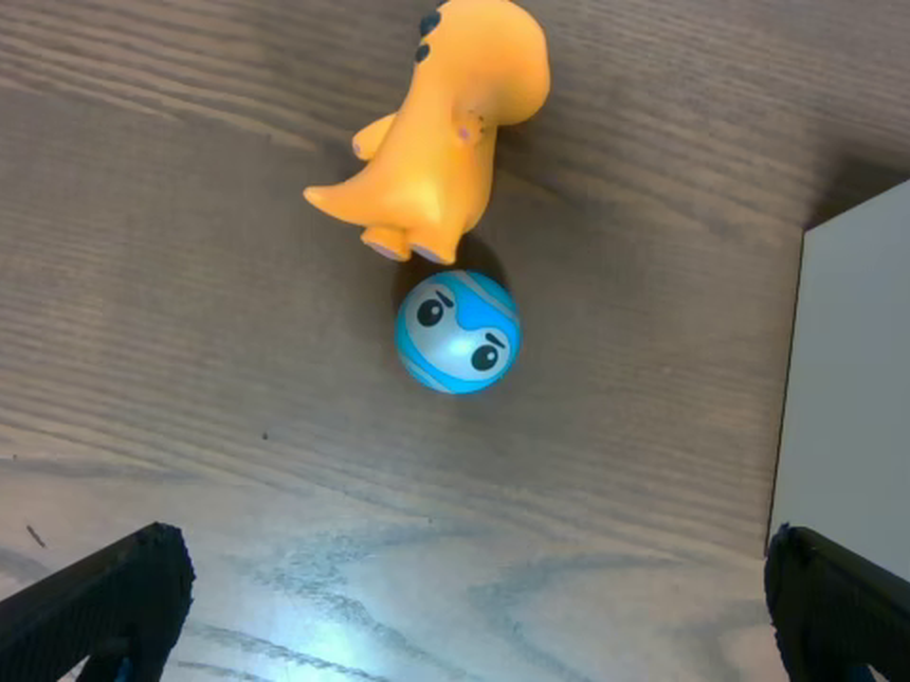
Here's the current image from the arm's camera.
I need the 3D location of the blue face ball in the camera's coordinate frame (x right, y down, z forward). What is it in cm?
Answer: (-0.6, -0.7, 26.6)
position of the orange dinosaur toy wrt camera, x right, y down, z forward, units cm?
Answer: (-2.4, -6.7, 27.6)
